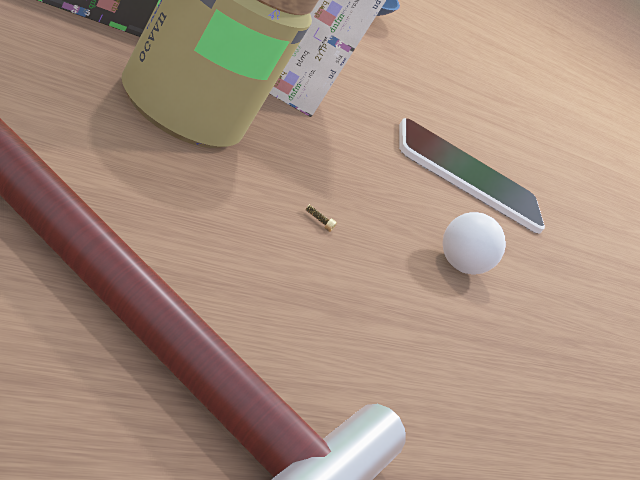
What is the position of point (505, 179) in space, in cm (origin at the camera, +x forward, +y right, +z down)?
(81.6, 16.7, -5.4)

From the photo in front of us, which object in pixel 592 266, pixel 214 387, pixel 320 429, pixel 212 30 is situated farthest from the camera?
pixel 592 266

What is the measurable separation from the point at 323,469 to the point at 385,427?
0.169ft

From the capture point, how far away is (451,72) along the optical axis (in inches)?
40.77

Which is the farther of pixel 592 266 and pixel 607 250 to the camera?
pixel 607 250

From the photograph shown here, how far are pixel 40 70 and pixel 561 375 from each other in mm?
378

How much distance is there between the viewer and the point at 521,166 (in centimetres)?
90.2

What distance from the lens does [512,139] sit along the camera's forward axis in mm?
959

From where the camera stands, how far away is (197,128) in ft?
1.809

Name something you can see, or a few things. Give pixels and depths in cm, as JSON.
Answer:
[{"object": "phone", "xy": [470, 175], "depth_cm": 77.3}]

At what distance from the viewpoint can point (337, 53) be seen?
0.676 meters

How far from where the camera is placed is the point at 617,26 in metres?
2.219

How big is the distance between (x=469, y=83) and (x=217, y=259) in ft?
2.076

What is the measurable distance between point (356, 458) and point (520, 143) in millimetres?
651

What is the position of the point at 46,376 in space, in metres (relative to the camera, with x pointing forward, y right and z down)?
(0.353, -0.106, 0.053)

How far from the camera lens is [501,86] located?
43.79 inches

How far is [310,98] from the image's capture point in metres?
0.695

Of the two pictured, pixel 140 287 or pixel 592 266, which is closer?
pixel 140 287
